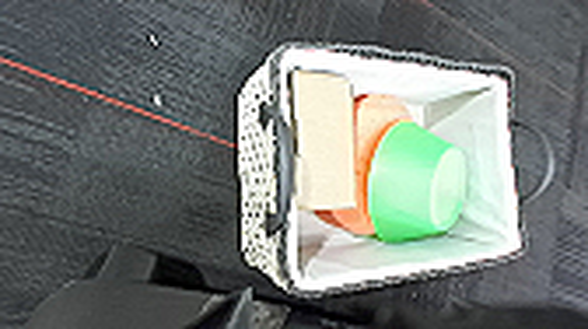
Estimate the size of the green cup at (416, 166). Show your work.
Actual size ≈ 17.2 cm
Opposite edges: (416, 124), (416, 236)
Size in the image = 236 - 124 = 112 px
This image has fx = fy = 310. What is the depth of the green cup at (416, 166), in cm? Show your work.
Depth = focal length · actual size / size in the image = 310 · 17.2 / 112 = 47.6 cm
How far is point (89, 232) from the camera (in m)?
0.418
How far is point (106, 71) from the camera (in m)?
0.440
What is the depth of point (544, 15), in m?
0.806
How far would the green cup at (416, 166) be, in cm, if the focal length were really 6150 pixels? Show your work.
Depth = focal length · actual size / size in the image = 6150 · 17.2 / 112 = 944.5 cm
